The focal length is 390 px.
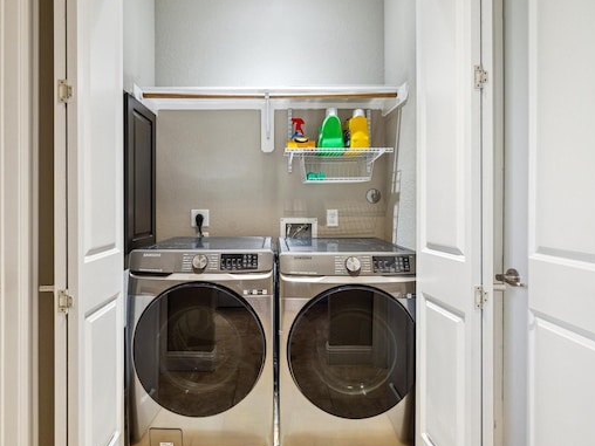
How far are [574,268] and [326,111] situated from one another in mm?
1670

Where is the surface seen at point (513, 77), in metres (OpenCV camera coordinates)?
(0.65, -0.44, 1.22)

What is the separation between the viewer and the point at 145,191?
2069 millimetres

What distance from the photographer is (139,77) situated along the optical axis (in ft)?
6.81

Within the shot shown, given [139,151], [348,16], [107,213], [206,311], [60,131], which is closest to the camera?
[60,131]

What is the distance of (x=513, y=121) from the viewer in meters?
1.23

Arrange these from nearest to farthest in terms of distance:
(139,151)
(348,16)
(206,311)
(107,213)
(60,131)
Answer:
1. (60,131)
2. (107,213)
3. (206,311)
4. (139,151)
5. (348,16)

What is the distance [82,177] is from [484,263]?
1.23 m

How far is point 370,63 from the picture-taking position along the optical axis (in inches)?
97.5

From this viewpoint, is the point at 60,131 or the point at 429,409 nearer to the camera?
the point at 60,131

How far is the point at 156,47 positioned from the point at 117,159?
128 centimetres

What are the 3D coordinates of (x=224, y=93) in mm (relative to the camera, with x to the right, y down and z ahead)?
(-397, -701, 2088)

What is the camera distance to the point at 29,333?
3.58 feet

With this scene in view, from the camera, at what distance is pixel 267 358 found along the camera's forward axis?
164cm

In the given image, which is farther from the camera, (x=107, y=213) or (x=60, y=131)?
(x=107, y=213)

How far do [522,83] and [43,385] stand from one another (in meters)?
1.71

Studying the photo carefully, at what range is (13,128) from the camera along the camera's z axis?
3.38 feet

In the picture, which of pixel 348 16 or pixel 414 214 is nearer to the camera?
pixel 414 214

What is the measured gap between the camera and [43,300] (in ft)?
3.81

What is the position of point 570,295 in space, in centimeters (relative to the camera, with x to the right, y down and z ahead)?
(63, 17, 95)

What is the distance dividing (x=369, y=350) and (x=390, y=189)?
1030mm

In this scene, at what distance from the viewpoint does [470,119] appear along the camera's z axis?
121 centimetres

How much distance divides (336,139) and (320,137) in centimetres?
10
